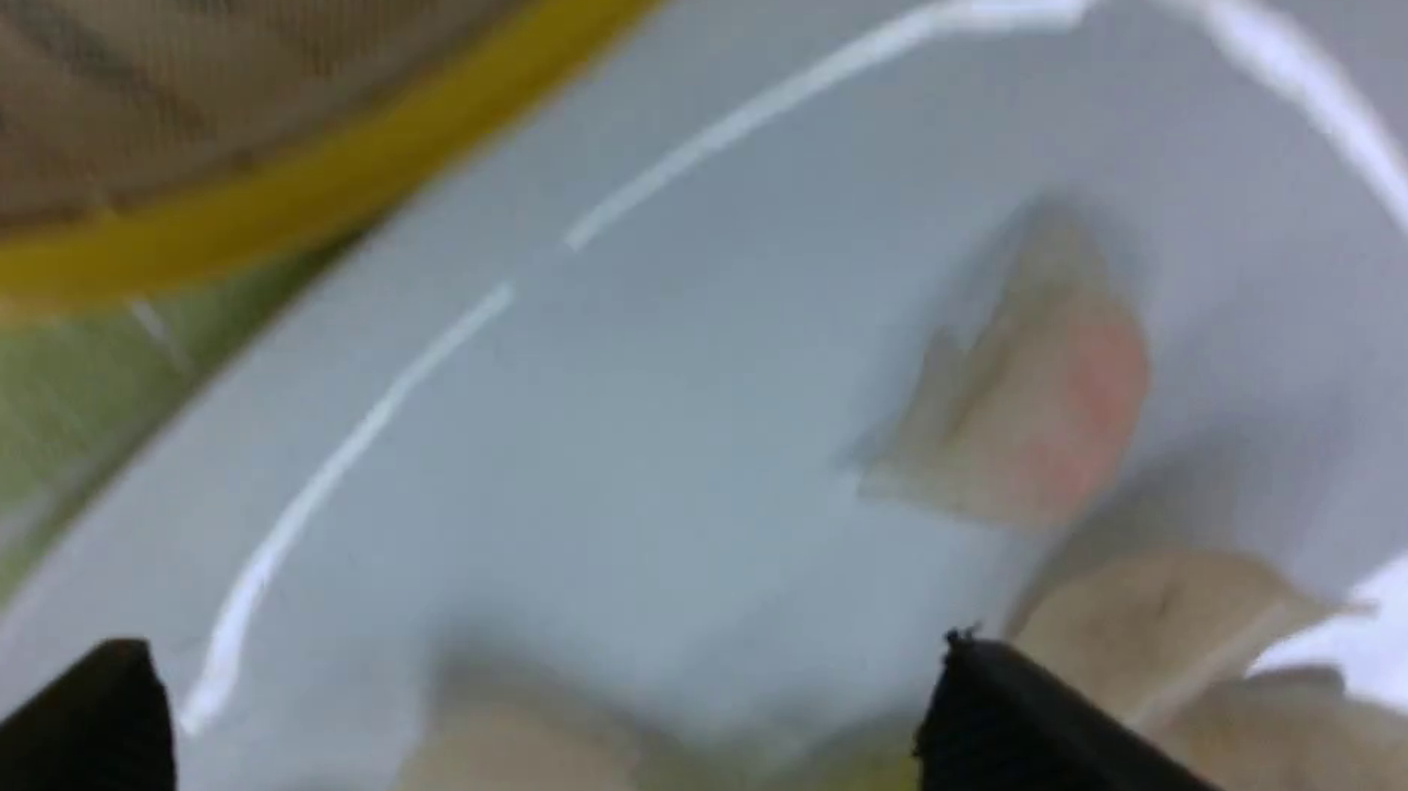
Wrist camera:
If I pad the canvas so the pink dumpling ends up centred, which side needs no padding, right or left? Left.
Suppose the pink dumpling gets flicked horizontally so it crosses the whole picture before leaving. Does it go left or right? Left.
